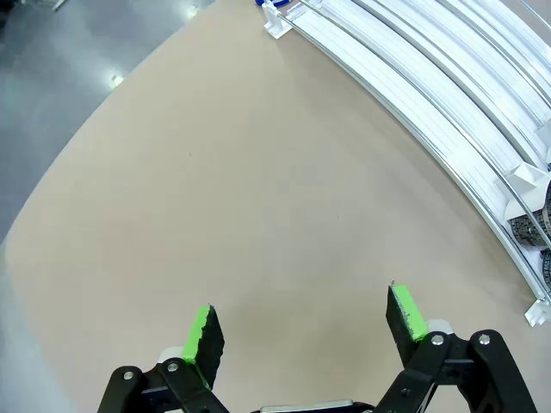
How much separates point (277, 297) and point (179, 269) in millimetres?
91

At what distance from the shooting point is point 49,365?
11.60 inches

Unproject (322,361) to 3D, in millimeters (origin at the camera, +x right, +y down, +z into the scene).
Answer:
(39, 123, 231)

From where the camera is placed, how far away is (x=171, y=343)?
0.854 feet

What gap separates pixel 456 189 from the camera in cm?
22.3

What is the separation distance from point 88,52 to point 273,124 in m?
1.968

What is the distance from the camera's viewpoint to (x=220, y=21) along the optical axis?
0.289m

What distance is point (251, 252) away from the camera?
0.254 metres

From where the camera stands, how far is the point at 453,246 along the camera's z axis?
0.220m

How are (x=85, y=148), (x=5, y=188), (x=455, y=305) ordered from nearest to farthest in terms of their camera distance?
(x=455, y=305) → (x=85, y=148) → (x=5, y=188)

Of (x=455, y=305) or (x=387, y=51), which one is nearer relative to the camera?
(x=455, y=305)

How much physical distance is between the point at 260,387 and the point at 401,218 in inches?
7.28

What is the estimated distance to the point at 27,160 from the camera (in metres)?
1.537

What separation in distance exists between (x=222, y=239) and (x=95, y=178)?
0.550 ft

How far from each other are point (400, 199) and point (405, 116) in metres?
0.069

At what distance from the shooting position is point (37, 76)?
164.9 cm

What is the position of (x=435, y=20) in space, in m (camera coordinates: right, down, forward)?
(0.158, -0.187, 0.236)

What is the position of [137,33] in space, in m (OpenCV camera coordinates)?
(-0.784, -1.010, 1.460)

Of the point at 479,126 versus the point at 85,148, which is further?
the point at 85,148

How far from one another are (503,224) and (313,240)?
160 millimetres

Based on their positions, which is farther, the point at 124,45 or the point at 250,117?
the point at 124,45

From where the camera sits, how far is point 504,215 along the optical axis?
0.205 metres

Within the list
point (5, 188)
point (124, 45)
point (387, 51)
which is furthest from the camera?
point (5, 188)
